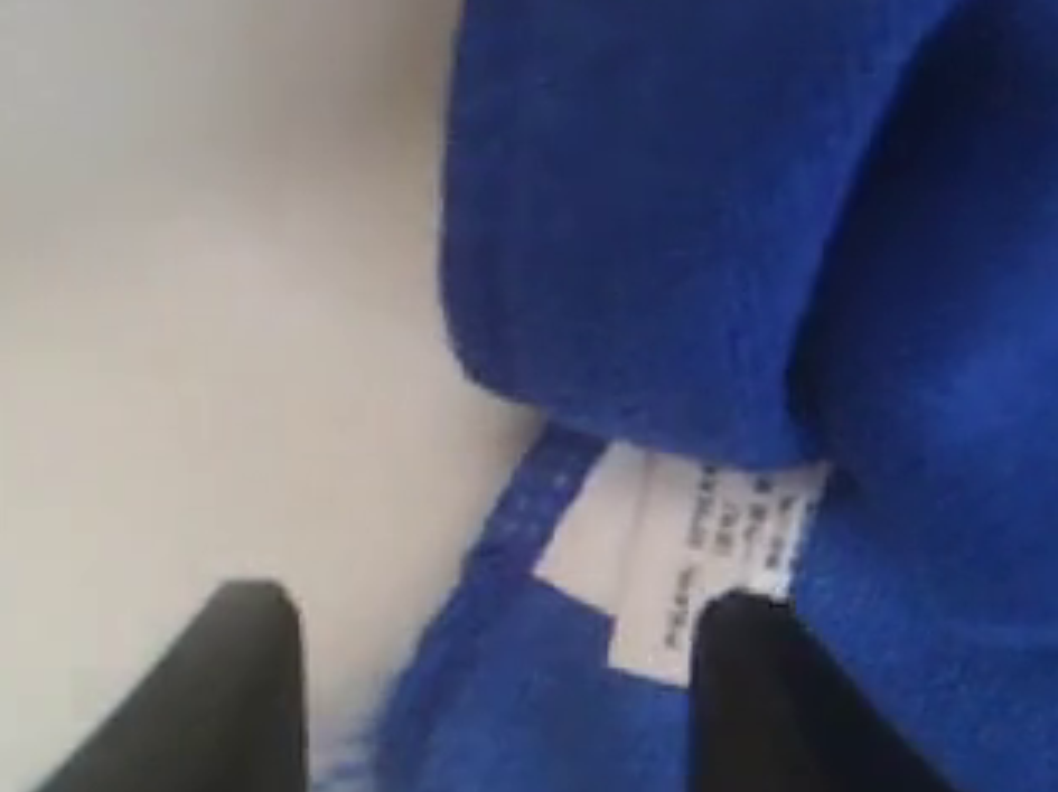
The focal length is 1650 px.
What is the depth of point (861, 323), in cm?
14.3
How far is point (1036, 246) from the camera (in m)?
0.14
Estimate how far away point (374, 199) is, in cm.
14.6
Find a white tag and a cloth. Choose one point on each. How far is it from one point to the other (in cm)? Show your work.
White tag: at (659, 531), depth ~ 14.5 cm
Cloth: at (1019, 45), depth ~ 14.2 cm
Gap in the image plane ~ 5.2 cm
Depth gap = 14.5 - 14.2 = 0.3 cm
Straight-line distance = sqrt(gap in the image plane**2 + depth gap**2) = sqrt(5.2**2 + 0.3**2) = 5.2 cm
